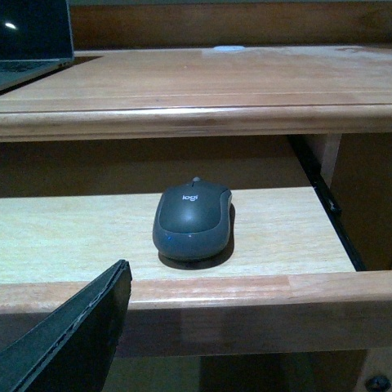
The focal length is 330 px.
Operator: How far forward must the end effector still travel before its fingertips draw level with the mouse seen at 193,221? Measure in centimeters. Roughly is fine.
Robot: 11 centimeters.
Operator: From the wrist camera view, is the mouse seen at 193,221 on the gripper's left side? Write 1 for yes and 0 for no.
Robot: 1
